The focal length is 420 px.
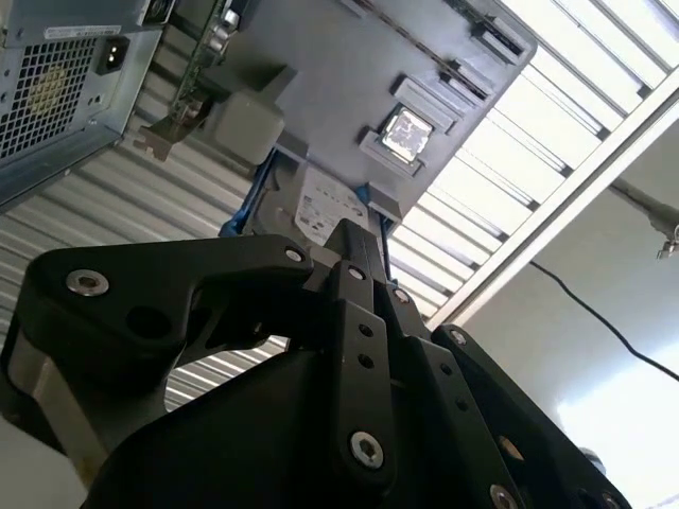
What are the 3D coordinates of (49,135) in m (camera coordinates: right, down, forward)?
(-0.183, -0.075, 0.263)

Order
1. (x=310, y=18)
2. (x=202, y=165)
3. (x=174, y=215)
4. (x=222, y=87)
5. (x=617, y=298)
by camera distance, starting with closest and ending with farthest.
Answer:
(x=310, y=18) → (x=222, y=87) → (x=202, y=165) → (x=174, y=215) → (x=617, y=298)

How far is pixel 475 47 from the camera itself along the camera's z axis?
1.007 feet

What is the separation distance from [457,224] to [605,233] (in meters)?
0.445

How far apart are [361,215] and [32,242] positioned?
0.326 metres

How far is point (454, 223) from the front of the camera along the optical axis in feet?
1.288

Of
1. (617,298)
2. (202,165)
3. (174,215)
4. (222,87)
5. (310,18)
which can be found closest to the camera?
(310,18)

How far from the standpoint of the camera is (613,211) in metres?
0.660

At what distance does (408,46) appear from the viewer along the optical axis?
308 mm

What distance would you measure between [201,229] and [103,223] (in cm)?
9.2

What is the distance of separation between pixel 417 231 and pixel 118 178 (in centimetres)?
27.6

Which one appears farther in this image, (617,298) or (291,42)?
(617,298)

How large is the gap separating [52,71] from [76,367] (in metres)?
0.234

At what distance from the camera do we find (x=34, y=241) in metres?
0.404

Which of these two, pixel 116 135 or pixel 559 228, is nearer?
pixel 116 135

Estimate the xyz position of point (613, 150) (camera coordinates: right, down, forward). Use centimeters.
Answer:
(23.5, -8.9, 35.4)

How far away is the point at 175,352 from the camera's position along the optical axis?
0.069 metres

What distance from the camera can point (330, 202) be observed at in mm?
315

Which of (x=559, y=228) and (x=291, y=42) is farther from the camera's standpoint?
(x=559, y=228)

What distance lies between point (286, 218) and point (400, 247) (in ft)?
0.569

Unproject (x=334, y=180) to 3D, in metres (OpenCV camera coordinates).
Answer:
(-0.003, -0.061, 0.350)

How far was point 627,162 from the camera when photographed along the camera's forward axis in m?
0.359

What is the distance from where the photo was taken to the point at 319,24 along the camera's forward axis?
301 mm
